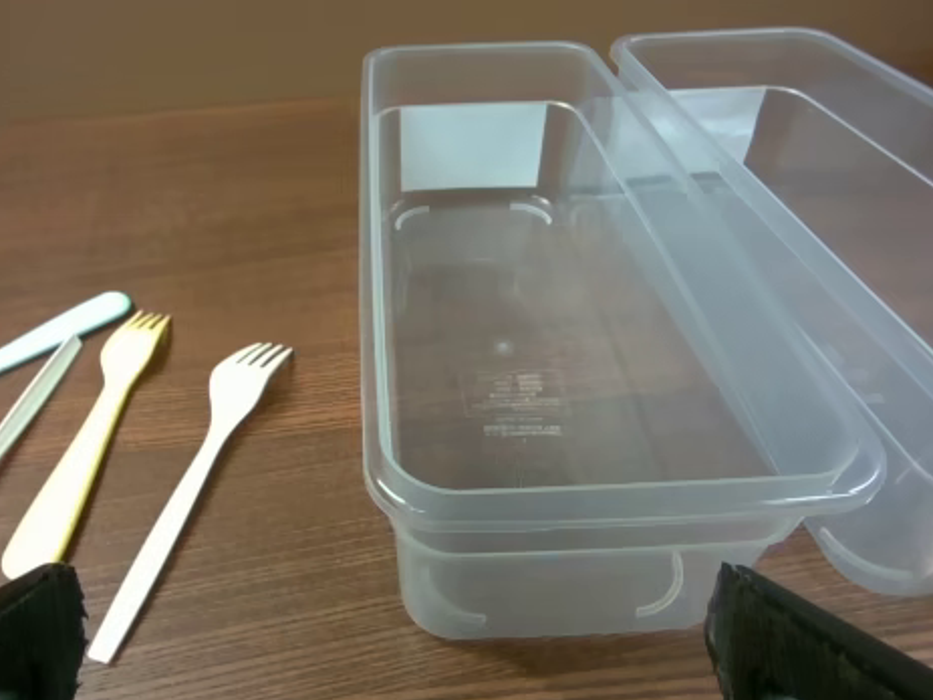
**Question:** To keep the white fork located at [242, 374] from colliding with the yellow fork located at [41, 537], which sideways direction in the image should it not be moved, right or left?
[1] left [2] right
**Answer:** 1

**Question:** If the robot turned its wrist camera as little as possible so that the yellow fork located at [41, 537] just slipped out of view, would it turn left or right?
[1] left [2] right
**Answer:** 2

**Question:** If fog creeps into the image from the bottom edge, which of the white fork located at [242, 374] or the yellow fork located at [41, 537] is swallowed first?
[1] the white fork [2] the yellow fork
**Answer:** 2

